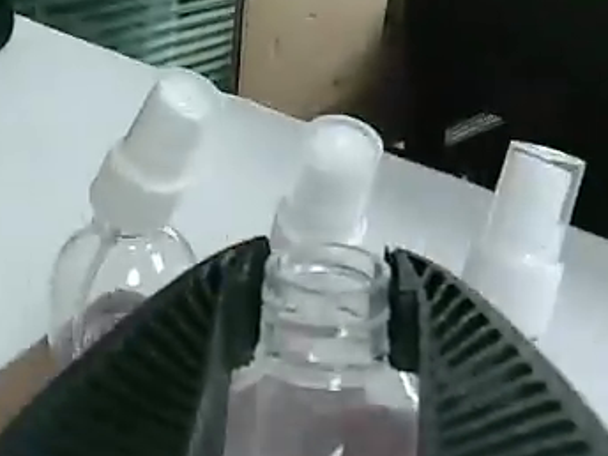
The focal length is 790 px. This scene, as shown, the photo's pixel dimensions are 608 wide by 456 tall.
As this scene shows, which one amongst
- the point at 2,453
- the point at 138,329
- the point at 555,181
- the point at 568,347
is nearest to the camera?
the point at 2,453

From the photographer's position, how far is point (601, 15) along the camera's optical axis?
1.661 ft

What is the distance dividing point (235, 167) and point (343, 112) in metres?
1.003

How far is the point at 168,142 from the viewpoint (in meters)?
0.202

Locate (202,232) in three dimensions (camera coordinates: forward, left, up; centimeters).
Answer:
(41.2, 5.2, -0.2)

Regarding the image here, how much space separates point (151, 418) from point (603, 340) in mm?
312

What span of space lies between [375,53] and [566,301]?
1142 millimetres

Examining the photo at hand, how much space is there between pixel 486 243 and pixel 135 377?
11.1 cm

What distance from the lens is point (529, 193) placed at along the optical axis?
18.6cm

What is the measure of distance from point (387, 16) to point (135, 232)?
131.4cm

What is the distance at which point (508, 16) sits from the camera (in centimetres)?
55.6

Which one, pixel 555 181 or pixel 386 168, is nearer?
pixel 555 181

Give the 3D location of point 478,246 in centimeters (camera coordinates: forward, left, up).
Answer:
(19.4, -4.3, -0.5)

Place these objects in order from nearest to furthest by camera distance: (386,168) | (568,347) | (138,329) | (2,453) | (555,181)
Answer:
(2,453) < (138,329) < (555,181) < (568,347) < (386,168)

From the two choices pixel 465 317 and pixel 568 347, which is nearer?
pixel 465 317

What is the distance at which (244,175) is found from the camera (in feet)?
1.538

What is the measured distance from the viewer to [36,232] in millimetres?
399

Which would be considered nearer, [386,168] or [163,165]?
[163,165]

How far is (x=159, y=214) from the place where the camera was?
214mm

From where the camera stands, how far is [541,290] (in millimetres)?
189

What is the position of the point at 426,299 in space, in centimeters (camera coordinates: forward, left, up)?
(12.5, -1.9, -1.1)

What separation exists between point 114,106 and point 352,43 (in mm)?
912

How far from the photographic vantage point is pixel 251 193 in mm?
453
